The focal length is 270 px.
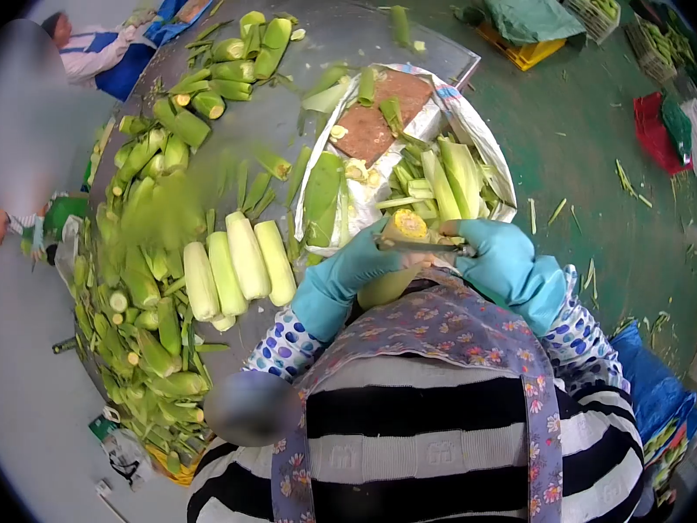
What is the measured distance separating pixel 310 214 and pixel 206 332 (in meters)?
0.495

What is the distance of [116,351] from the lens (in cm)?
82.6

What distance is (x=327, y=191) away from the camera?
0.512 metres

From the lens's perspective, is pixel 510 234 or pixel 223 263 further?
pixel 223 263

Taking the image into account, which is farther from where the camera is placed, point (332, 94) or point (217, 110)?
point (217, 110)

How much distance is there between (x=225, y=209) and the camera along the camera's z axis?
2.094ft

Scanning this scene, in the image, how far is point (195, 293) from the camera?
489mm

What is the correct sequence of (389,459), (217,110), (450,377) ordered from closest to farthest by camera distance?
(389,459), (450,377), (217,110)

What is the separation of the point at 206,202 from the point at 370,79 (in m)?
0.524

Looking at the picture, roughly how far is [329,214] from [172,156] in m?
0.531

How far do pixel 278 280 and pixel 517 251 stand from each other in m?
0.455

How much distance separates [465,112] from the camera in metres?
0.477

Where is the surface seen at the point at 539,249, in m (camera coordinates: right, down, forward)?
(1.091, -0.069, 1.247)

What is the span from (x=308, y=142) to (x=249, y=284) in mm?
341

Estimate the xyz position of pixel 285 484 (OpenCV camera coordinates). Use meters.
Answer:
(-0.044, 0.153, 0.132)

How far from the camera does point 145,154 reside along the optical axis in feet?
1.878

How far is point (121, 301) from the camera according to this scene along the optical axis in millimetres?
656

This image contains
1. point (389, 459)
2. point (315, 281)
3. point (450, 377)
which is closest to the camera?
point (389, 459)

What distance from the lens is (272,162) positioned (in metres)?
0.578

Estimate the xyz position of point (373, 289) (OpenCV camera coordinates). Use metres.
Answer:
(0.038, 0.043, 0.404)

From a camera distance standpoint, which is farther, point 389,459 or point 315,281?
point 315,281

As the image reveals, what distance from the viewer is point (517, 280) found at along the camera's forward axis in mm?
266

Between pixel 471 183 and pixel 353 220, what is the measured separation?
0.275 m
